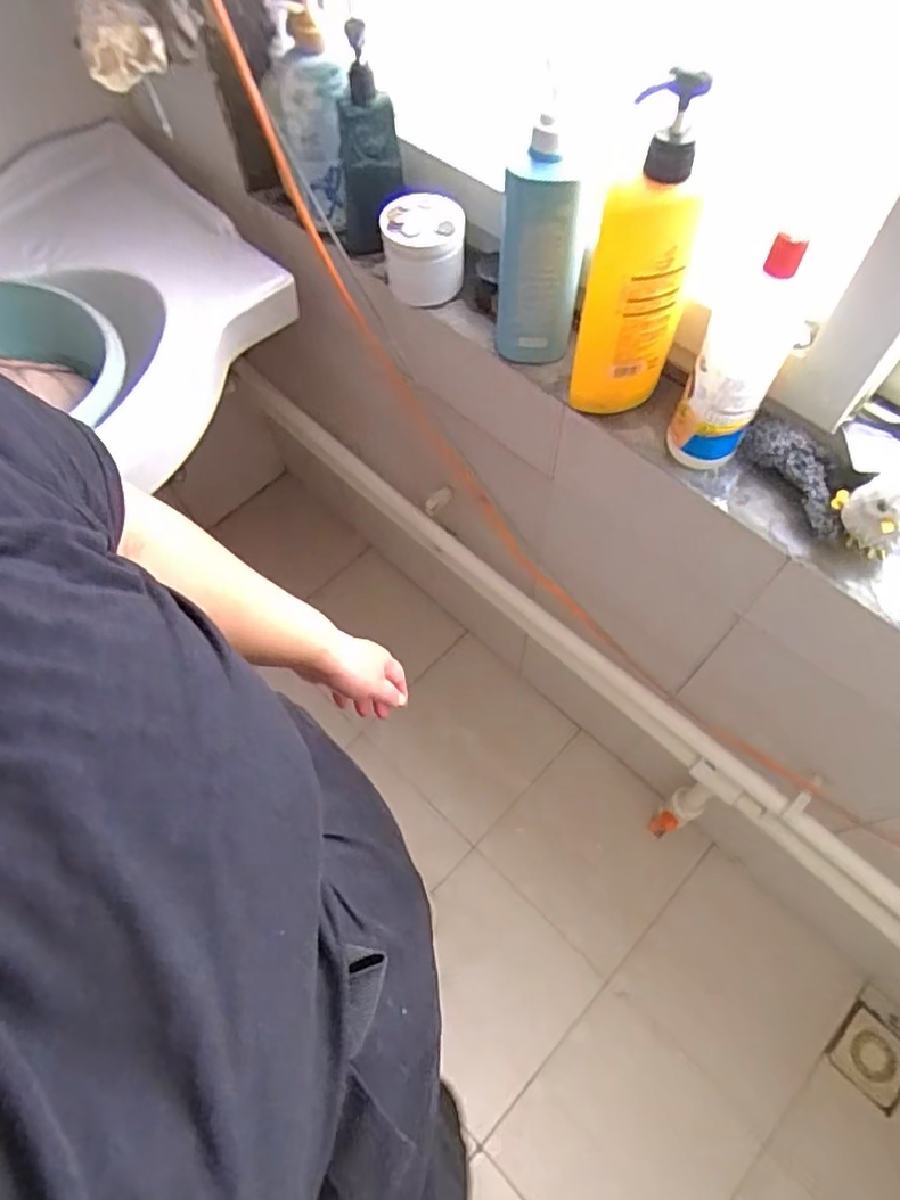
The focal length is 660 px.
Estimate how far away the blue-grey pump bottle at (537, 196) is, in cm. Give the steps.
Endpoints: (549, 62), (532, 366)
Real size: about 27.2 cm
Size in pixels = sqrt((549 - 532)^2 + (366 - 62)^2) = 304 px
Depth = focal length * real size / size in pixels = 660 * 27.2 / 304 = 59.1 cm
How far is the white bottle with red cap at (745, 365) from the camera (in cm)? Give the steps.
Endpoints: (805, 238), (680, 464)
Real size: about 20.3 cm
Size in pixels = sqrt((805 - 680)^2 + (464 - 238)^2) = 258 px
Depth = focal length * real size / size in pixels = 660 * 20.3 / 258 = 51.9 cm
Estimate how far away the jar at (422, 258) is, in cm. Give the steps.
Endpoints: (423, 191), (423, 309)
Real size: about 12.6 cm
Size in pixels = 309 - 191 = 118 px
Depth = focal length * real size / size in pixels = 660 * 12.6 / 118 = 70.5 cm
